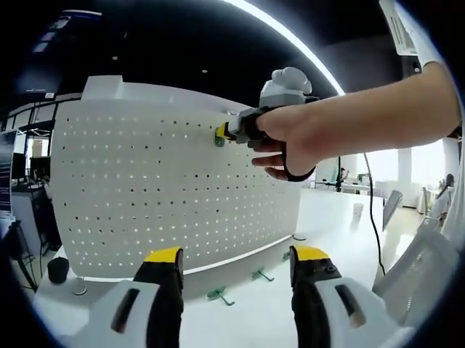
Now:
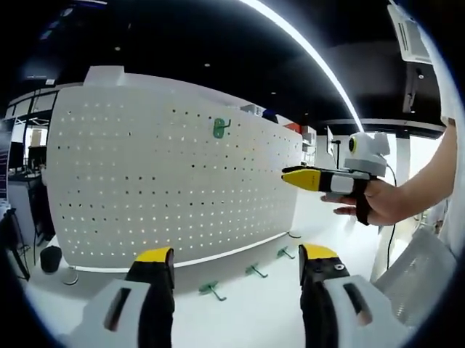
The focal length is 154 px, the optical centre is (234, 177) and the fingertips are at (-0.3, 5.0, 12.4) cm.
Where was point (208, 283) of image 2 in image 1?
[216, 289]
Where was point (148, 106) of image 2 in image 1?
[149, 118]
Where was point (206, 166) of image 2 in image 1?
[209, 175]
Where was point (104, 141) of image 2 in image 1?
[108, 153]
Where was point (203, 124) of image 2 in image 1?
[204, 134]
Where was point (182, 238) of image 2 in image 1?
[189, 247]
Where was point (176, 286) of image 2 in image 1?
[185, 290]
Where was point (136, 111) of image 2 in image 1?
[137, 123]
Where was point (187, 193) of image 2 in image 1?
[192, 203]
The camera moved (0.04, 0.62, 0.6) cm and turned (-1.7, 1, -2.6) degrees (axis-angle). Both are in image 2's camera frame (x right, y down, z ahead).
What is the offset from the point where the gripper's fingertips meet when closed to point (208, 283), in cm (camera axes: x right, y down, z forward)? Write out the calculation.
Match in image 1: (216, 289)
Lens distortion: too large to triangulate
Depth ≈ 25.6 cm
Right of the camera ≈ -5.5 cm
Down from the camera ≈ 21.7 cm
From the fingertips = (right, down, depth) - fingertips = (-5.5, 21.7, 25.6) - (-0.3, 5.0, 12.4) = (-5.2, 16.7, 13.2) cm
Between the fingers? no
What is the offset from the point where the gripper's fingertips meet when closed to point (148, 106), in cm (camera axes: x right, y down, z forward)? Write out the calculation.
Match in image 1: (149, 118)
Lens distortion: too large to triangulate
Depth ≈ 22.4 cm
Right of the camera ≈ -15.5 cm
Down from the camera ≈ -12.8 cm
From the fingertips = (right, down, depth) - fingertips = (-15.5, -12.8, 22.4) - (-0.3, 5.0, 12.4) = (-15.2, -17.8, 10.0) cm
Between the fingers? no
